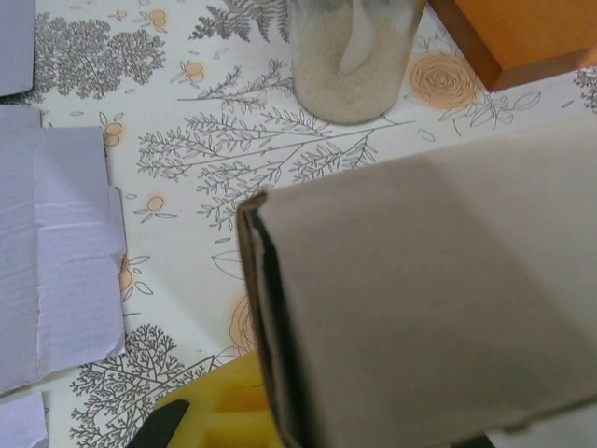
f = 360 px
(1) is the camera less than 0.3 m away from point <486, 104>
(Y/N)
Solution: Y
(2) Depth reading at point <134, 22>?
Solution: ~0.245 m
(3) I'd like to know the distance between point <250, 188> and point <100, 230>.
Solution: ~0.077 m
